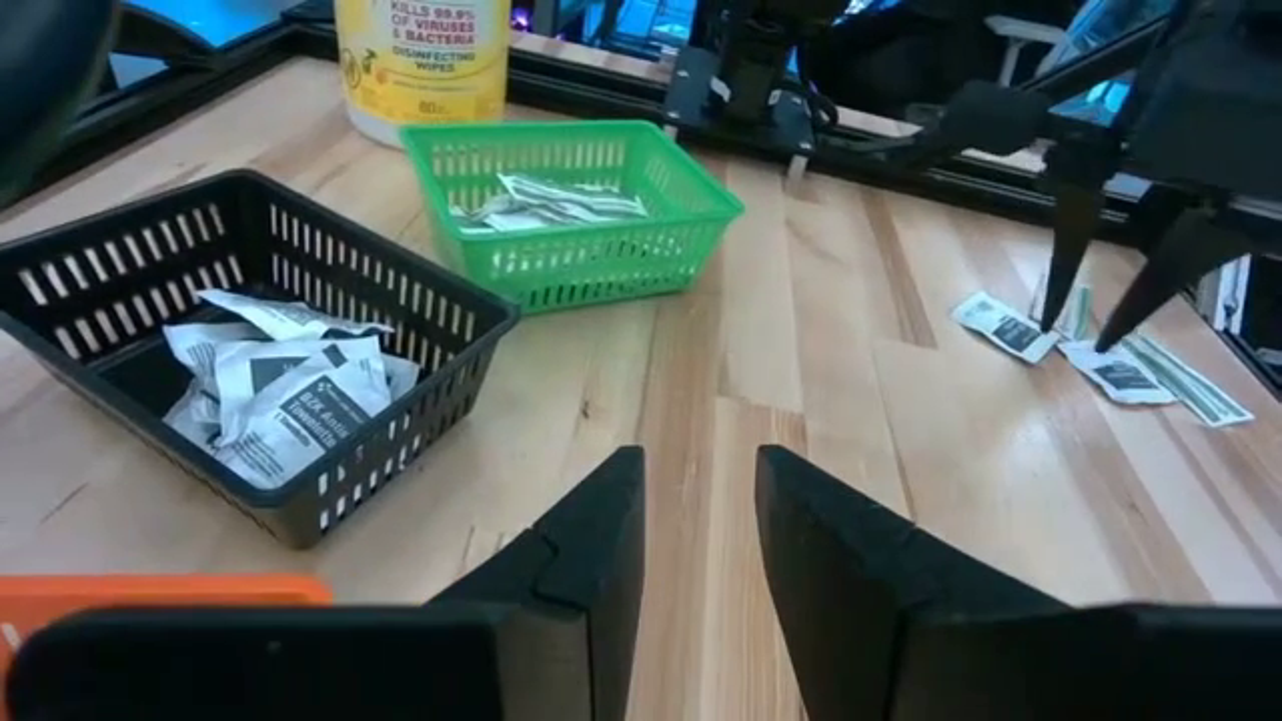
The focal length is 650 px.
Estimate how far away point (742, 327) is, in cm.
36.3
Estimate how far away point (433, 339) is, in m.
0.272
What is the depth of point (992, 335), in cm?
40.2
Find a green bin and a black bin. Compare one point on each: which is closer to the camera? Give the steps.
Green bin: at (567, 267), depth ≈ 31.9 cm
Black bin: at (105, 277), depth ≈ 25.3 cm
Depths: 25.3 < 31.9
Answer: black bin
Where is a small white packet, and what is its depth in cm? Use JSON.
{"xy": [1114, 369], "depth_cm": 39.7}
